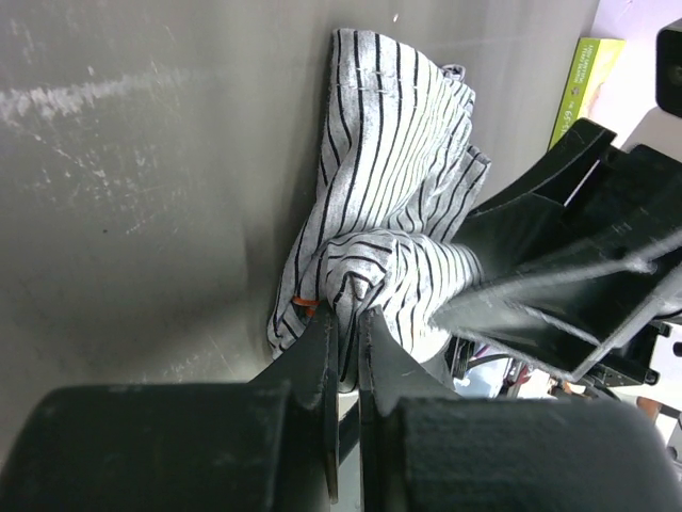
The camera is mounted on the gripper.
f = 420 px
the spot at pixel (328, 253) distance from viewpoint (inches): 5
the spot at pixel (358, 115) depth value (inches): 5
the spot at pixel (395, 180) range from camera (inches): 6
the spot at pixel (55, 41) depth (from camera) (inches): 3
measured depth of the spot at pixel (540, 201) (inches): 8
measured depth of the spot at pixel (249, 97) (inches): 4
